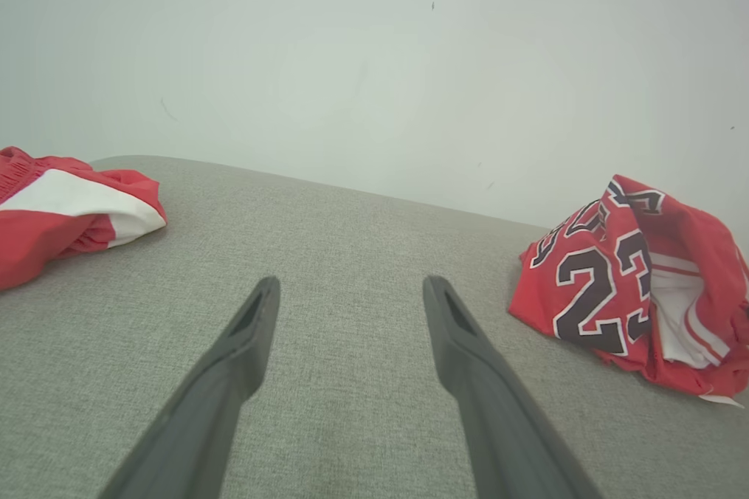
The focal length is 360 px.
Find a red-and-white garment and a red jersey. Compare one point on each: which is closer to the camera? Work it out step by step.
Red-and-white garment: at (0, 217), depth ≈ 20.8 cm
Red jersey: at (635, 280), depth ≈ 23.6 cm
Compare the depths: 20.8 < 23.6
Closer to the camera: red-and-white garment
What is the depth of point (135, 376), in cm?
19.3
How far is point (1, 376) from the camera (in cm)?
18.1
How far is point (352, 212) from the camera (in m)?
0.394
